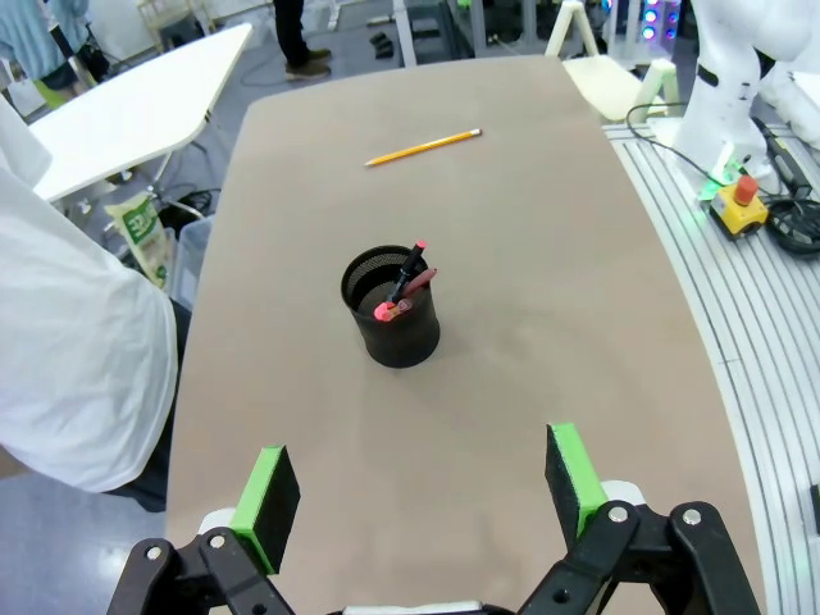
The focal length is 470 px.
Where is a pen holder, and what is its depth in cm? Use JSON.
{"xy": [400, 342], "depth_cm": 43.5}
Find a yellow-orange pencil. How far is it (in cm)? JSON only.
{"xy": [474, 133], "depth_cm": 65.5}
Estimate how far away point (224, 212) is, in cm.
65.1
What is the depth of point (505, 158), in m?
0.624
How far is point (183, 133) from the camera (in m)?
0.799
